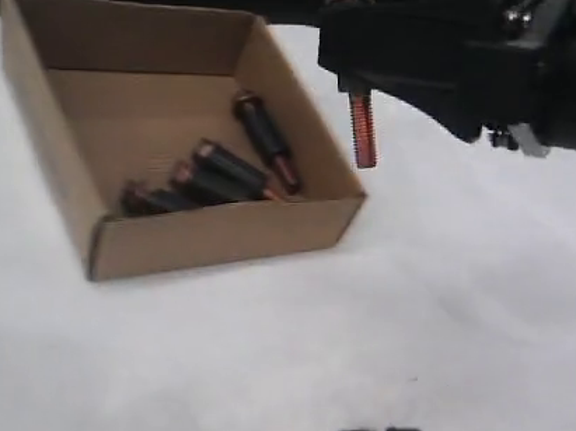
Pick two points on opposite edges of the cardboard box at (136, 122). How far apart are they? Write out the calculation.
Real span ≈ 16.2 cm
Edges: (31, 138), (310, 98)
Span in pixels = sqrt((310 - 31)^2 + (138 - 98)^2) = 282 px
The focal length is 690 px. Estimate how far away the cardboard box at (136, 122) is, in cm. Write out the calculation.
Distance = focal length * real span / span in pixels = 690 * 16.2 / 282 = 39.6 cm
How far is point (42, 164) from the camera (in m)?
0.369
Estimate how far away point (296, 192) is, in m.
0.441
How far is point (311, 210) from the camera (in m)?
0.394
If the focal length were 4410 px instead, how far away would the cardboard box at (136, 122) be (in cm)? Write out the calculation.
Distance = focal length * real span / span in pixels = 4410 * 16.2 / 282 = 253.3 cm
